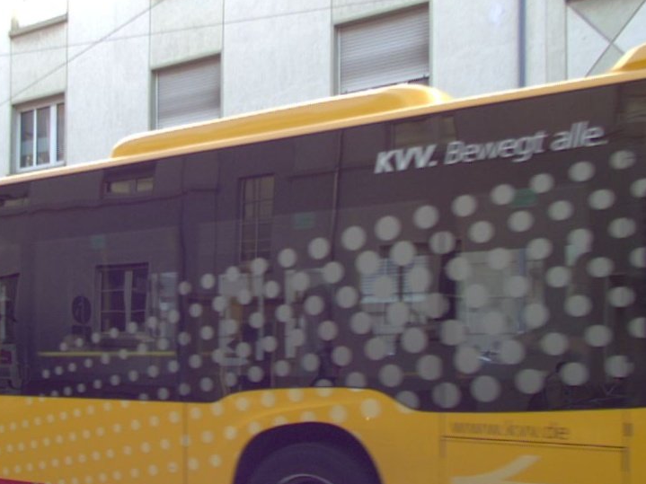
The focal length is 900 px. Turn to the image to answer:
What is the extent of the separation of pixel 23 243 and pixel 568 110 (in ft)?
13.1

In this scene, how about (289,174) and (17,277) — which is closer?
(289,174)

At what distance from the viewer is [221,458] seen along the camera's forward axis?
5534 millimetres

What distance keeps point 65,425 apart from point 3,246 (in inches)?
59.2

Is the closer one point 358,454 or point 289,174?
point 358,454

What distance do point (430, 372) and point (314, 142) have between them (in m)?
1.52

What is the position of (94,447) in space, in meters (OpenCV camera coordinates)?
(-1.58, 1.39, 6.00)

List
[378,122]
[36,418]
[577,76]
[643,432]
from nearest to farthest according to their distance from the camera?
[643,432] → [577,76] → [378,122] → [36,418]

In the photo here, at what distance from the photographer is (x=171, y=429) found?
575 centimetres

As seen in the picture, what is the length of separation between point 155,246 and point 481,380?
4138mm

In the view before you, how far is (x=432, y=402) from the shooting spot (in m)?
5.00

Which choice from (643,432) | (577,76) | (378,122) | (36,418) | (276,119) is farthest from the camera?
(36,418)

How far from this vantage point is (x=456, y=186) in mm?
5168

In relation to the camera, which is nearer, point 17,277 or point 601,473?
point 601,473

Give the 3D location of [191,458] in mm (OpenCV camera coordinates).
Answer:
(-837, 1350, 5633)

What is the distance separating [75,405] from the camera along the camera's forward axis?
20.1 feet

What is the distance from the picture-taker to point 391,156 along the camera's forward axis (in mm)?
5258

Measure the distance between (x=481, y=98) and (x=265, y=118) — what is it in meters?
1.46

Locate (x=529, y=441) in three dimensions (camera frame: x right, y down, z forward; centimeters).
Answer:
(102, 99, 476)

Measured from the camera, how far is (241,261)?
8.42 meters

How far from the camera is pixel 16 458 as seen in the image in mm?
6298

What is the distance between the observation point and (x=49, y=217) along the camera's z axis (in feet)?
20.6

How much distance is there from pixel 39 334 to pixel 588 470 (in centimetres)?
395
